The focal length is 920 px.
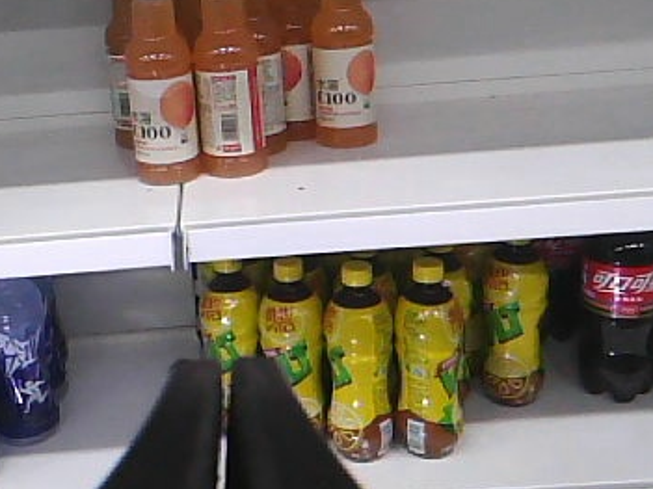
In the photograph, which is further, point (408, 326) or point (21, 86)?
point (21, 86)

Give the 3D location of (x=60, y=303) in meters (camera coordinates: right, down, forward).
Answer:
(-0.342, 0.078, 1.166)

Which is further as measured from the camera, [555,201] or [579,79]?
[579,79]

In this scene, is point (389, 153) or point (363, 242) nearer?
point (363, 242)

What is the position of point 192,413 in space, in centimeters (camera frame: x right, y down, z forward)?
(-1.4, 1.8, 9.9)

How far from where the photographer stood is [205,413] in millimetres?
99

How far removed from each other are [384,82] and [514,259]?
269 mm

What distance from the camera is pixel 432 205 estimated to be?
796 mm

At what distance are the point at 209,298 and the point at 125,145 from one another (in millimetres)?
193

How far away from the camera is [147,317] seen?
1189mm

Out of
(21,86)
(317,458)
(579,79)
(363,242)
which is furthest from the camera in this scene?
(579,79)

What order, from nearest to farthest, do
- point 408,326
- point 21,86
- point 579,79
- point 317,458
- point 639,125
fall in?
point 317,458 → point 408,326 → point 639,125 → point 21,86 → point 579,79

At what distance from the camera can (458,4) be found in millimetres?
1077

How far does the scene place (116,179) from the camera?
2.921 feet

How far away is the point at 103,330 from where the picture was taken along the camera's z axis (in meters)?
1.189

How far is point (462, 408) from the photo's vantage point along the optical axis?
3.375 feet

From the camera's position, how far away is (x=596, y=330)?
1.020m

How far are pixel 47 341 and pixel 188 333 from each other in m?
0.228

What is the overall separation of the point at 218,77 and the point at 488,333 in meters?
0.407

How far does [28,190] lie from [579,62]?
2.134 feet

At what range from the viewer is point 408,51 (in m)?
1.091

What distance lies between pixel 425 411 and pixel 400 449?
5.8cm

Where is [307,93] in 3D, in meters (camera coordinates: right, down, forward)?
(-0.019, -0.159, 0.965)
